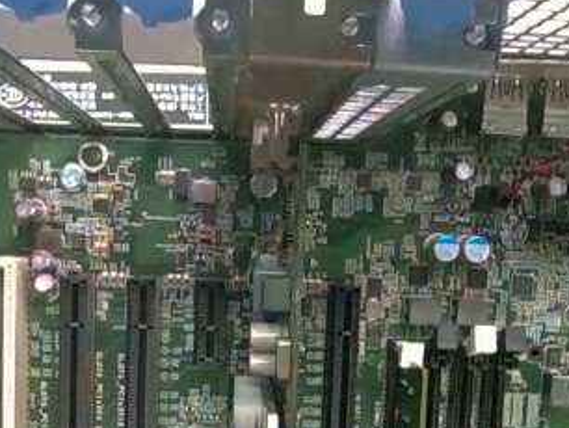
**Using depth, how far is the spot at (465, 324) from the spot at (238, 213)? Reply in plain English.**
Roughly 7.8 centimetres in a straight line.

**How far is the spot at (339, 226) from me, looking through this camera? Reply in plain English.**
It's 23.0 centimetres away.

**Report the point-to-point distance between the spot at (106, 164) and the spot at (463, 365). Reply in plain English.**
It comes to 12.7 centimetres.

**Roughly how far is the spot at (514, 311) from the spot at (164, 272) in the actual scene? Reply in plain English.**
Estimated: 11.1 centimetres.

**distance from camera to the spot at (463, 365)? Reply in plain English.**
It's about 22.7 centimetres away.

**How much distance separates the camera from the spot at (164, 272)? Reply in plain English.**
I'd say 22.5 centimetres.

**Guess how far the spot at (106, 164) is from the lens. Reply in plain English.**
Estimated at 22.5 centimetres.

